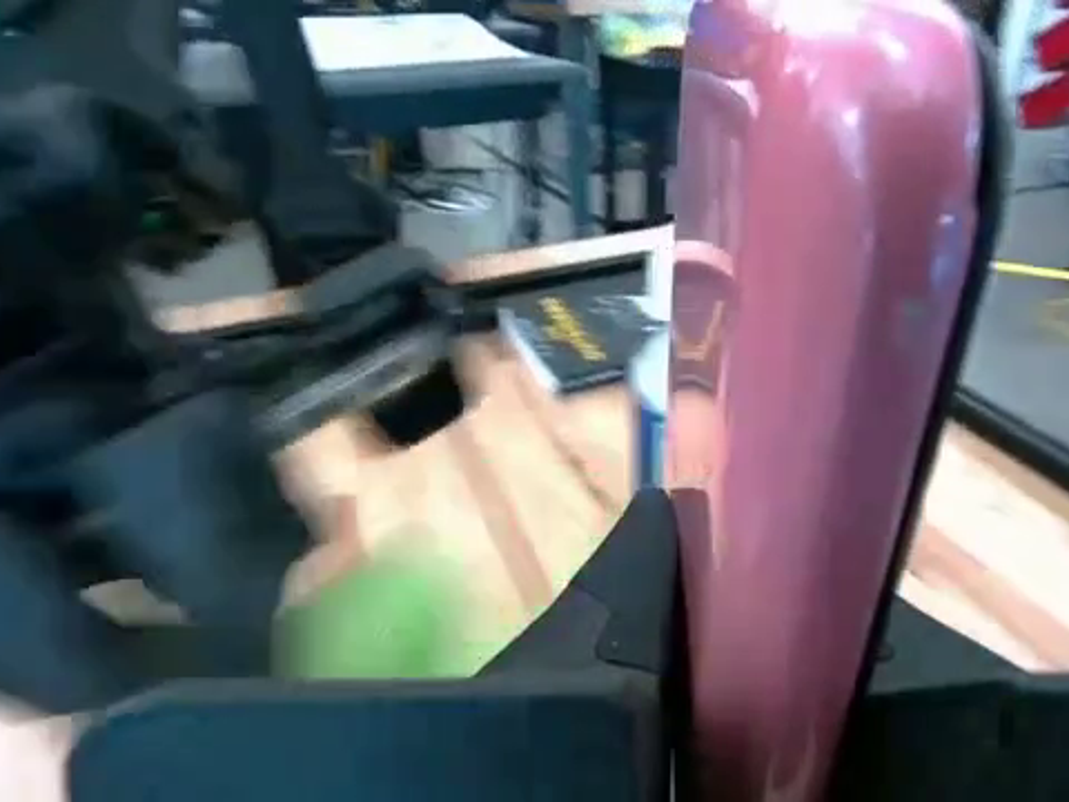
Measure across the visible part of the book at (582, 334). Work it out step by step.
True span ≈ 12.2 cm
Edge pixels: (518, 350), (650, 318)
Apparent span = √((650 − 518)² + (350 − 318)²) = 136 px
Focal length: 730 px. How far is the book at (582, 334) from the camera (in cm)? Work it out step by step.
Distance = focal length × true span / apparent span = 730 × 12.2 / 136 = 65.5 cm
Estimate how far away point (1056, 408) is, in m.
2.135
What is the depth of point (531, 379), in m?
0.595
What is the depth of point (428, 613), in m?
0.378
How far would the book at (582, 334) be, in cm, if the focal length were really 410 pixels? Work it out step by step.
Distance = focal length × true span / apparent span = 410 × 12.2 / 136 = 36.8 cm
